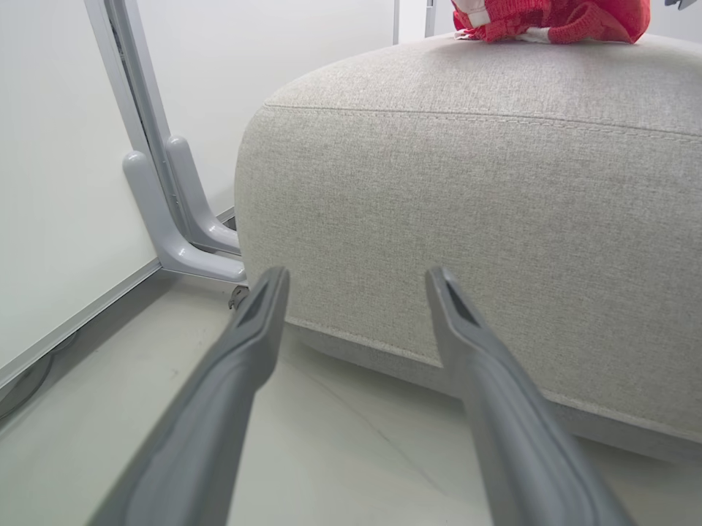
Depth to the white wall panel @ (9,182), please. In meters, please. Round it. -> 0.37
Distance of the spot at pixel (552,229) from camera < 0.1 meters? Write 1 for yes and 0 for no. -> 0
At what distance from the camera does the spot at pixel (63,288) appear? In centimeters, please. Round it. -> 45
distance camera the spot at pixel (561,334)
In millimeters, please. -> 252
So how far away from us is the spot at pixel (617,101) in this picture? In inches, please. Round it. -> 8
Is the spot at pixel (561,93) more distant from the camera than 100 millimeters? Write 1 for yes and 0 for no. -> 1
